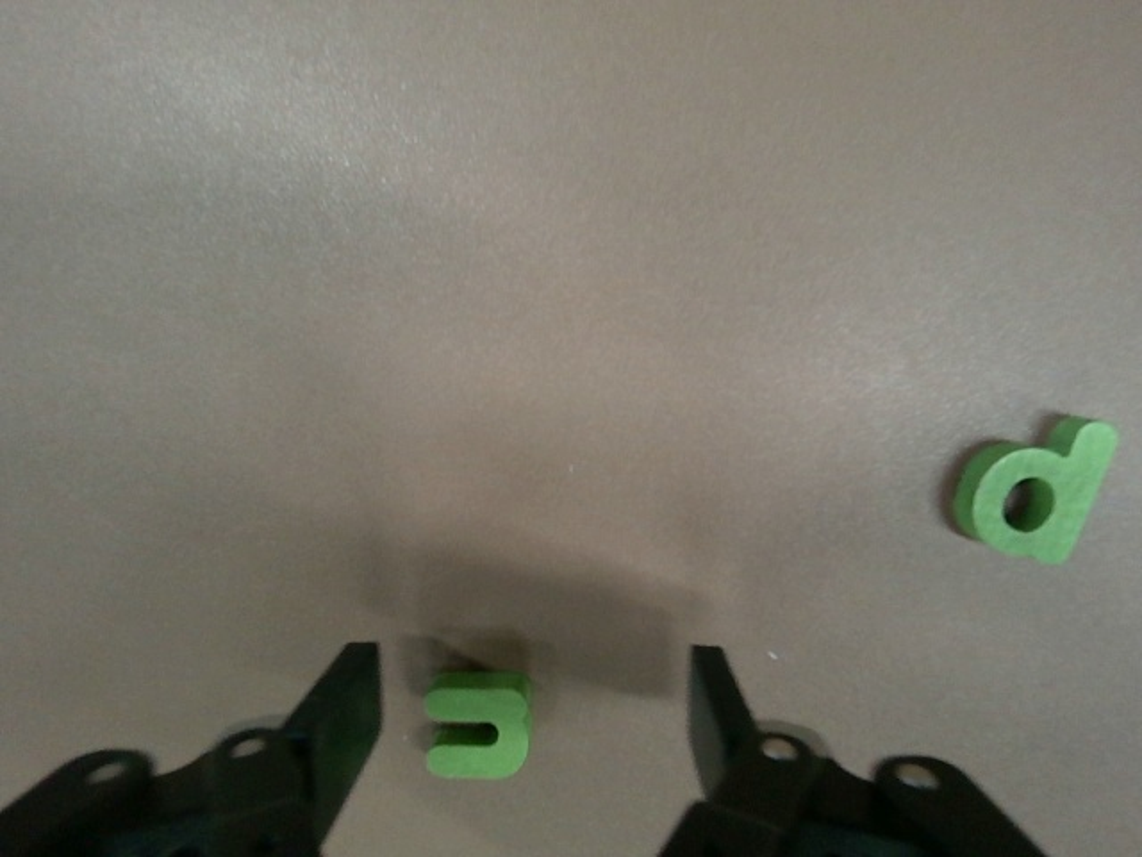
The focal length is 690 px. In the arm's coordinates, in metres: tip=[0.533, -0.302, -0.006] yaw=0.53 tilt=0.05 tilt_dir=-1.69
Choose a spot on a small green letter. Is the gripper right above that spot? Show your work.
Small green letter: pixel (1057, 477)
Spot straight below the gripper: (533, 697)
Gap right in the image ≈ 0.115 m
Gap up in the image ≈ 0.053 m
Image right, in the arm's axes = (cos(yaw), sin(yaw)) = (cos(0.53), sin(0.53)) = (0.863, 0.506)
Image up, in the arm's axes = (-sin(yaw), cos(yaw)) = (-0.506, 0.863)
Move = gap right × image right + gap up × image up = 0.115 × (0.863, 0.506) + 0.053 × (-0.506, 0.863) = (0.072, 0.104) m
Target = tip + move = (0.533, -0.302) + (0.072, 0.104) = (0.605, -0.198) m
Distance to move = √(0.072² + 0.104²) = 0.126 m
Lined up (within 0.02 m)? 0.126 ≥ 0.02, so no
